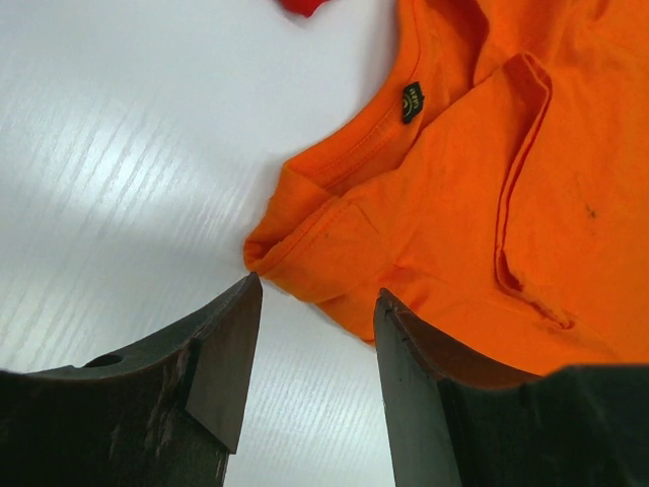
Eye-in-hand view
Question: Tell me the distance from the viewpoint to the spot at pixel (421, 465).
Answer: 0.083 m

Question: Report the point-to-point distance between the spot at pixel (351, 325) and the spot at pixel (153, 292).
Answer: 0.104 m

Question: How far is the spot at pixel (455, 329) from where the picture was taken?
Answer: 0.247 m

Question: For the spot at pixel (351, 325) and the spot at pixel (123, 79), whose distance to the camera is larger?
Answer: the spot at pixel (351, 325)

